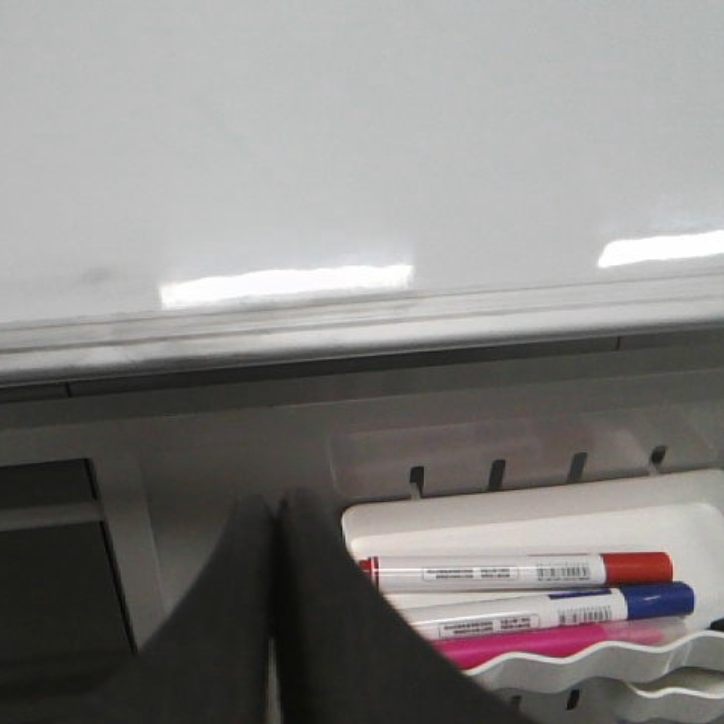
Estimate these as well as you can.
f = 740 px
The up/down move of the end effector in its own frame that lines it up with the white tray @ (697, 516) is 14.3 centimeters down.
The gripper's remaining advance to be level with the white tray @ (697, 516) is 22.2 centimeters.
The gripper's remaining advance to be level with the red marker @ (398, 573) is 19.3 centimeters.
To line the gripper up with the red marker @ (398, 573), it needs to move 5.9 centimeters right.
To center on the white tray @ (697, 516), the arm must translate right.
